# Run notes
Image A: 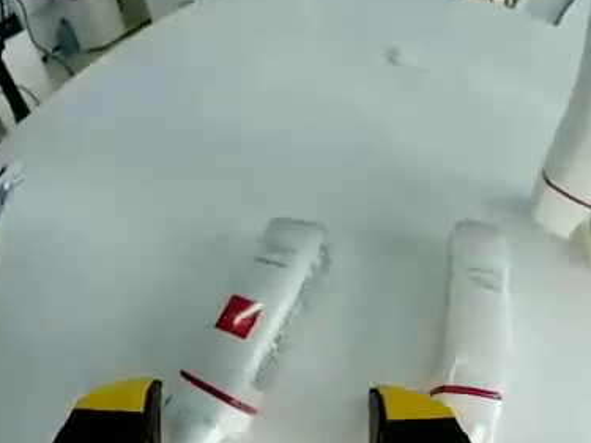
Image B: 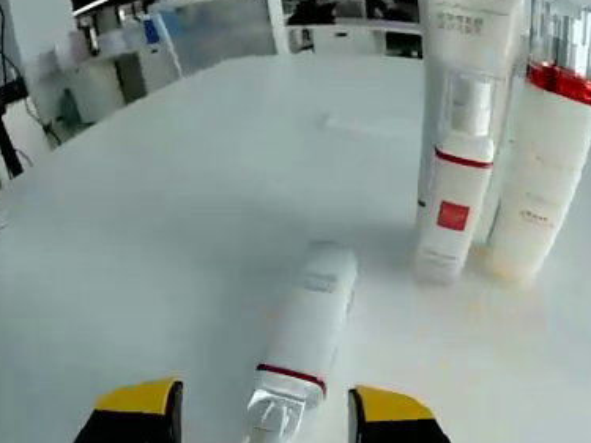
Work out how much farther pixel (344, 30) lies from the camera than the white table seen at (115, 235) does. 65.8 in.
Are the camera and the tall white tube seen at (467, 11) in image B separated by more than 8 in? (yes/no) No.
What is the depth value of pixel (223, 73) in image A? 12.3 in.
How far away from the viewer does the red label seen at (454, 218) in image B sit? 5.8 in.
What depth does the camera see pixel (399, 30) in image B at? 78.7 in.
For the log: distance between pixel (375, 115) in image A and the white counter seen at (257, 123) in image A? 3.6 in.
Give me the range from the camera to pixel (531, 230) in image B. 5.7 in.
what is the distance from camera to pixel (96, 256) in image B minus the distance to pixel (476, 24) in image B 4.0 in.
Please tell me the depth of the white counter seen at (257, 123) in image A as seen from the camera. 9.7 in.
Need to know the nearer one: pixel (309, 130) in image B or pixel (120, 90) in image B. Pixel (309, 130) in image B.
